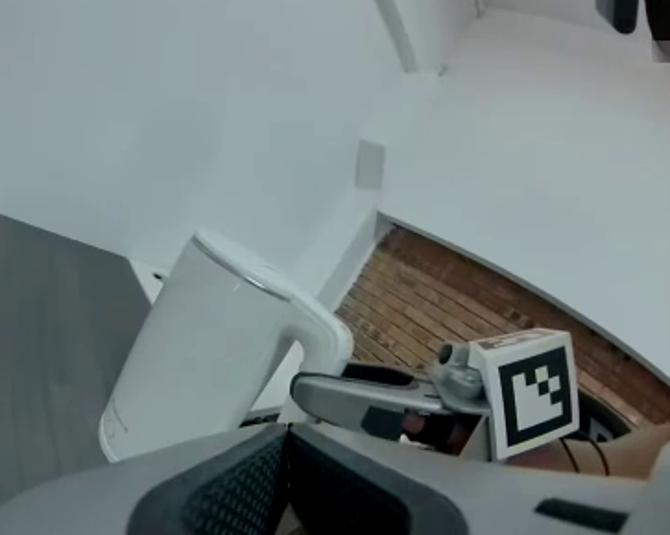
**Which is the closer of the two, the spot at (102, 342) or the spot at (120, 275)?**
spot at (102, 342)

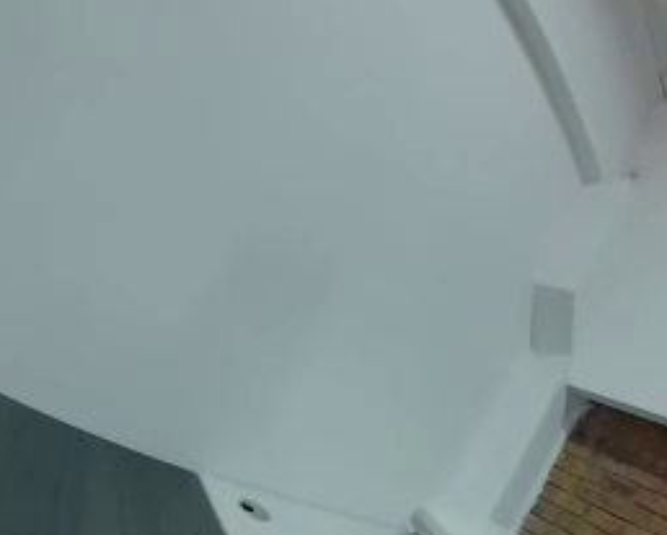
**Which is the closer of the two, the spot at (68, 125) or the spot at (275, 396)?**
spot at (68, 125)

